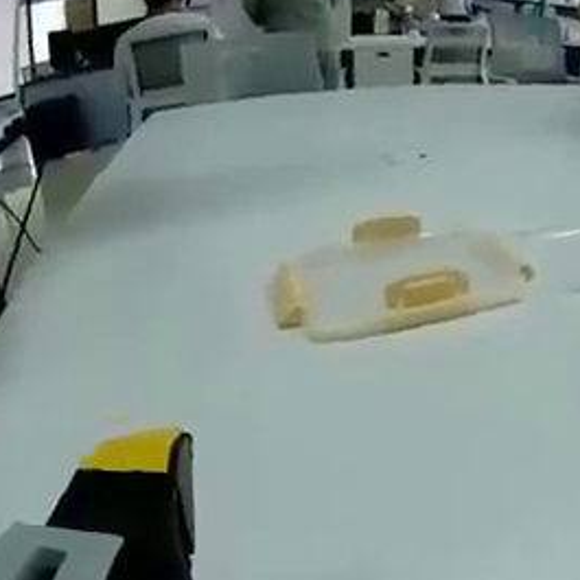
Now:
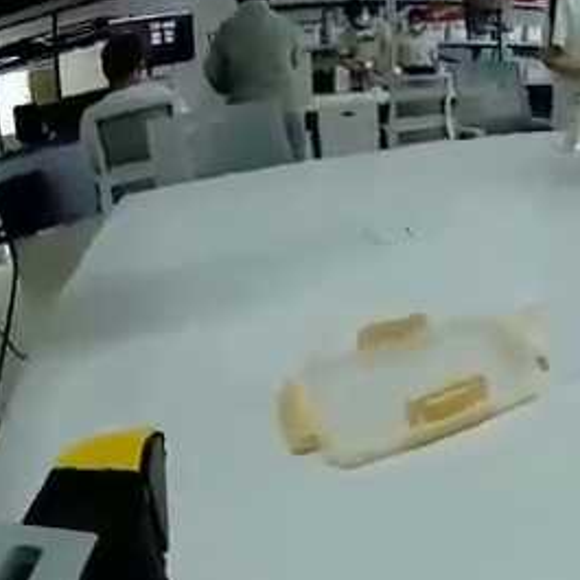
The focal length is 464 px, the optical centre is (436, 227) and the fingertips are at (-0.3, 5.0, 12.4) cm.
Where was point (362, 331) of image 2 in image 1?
[358, 227]
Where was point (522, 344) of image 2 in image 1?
[508, 253]
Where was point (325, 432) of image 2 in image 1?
[309, 310]
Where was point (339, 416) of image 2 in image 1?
[325, 298]
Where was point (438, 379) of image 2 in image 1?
[425, 275]
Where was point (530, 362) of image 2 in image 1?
[514, 269]
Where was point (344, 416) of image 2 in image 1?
[329, 298]
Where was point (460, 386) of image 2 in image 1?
[439, 275]
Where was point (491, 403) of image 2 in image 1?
[472, 299]
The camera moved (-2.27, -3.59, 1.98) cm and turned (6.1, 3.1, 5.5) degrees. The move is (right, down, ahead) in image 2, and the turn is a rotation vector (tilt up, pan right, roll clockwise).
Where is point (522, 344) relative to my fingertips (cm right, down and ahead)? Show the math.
In image 1: (508, 253)
Lens distortion: too large to triangulate
Depth by eye ≈ 37.2 cm
Right of the camera ≈ 7.1 cm
Down from the camera ≈ 9.8 cm
From the fingertips = (right, down, depth) − fingertips = (7.1, 9.8, 37.2) − (-0.3, 5.0, 12.4) = (7.4, 4.8, 24.8) cm
Would closing now pinch that exact spot? no
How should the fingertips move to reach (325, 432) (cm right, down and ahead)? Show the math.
In image 1: (309, 310)
Lens distortion: too large to triangulate
Depth by eye ≈ 28.6 cm
Right of the camera ≈ -7.6 cm
Down from the camera ≈ 13.9 cm
From the fingertips = (right, down, depth) − fingertips = (-7.6, 13.9, 28.6) − (-0.3, 5.0, 12.4) = (-7.3, 8.9, 16.2) cm
Would closing now pinch that exact spot? no
